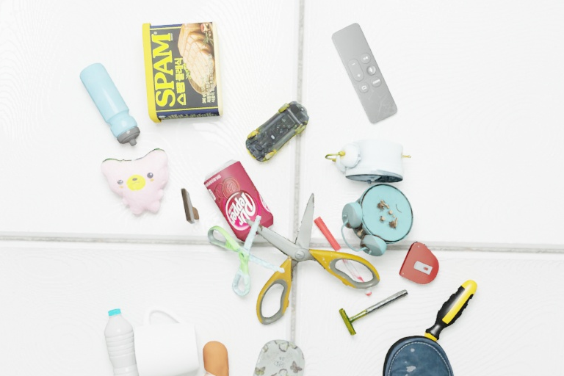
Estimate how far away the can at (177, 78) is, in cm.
97.6
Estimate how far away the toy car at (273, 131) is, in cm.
99.7
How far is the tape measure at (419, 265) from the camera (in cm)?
100.8
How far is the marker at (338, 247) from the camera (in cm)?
101.6
